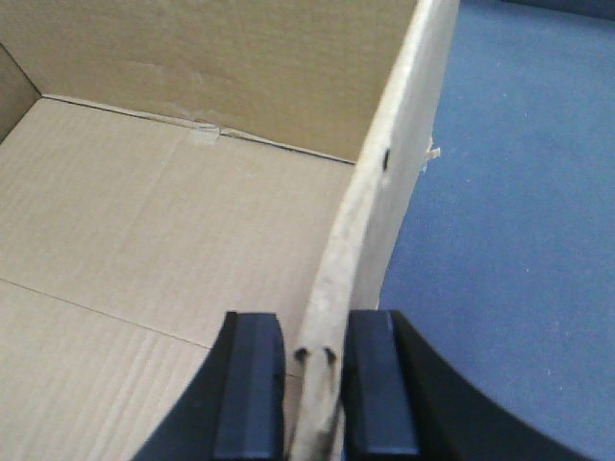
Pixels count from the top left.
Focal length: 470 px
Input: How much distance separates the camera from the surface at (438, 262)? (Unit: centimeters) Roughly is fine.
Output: approx. 47 cm
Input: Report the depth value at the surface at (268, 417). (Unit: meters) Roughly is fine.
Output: approx. 0.08 m
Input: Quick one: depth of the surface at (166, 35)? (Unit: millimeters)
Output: approx. 290 mm
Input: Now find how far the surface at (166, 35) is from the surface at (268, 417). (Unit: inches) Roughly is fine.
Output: approx. 11 in
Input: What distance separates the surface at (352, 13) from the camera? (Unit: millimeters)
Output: approx. 234 mm
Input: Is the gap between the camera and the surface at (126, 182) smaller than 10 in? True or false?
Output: false
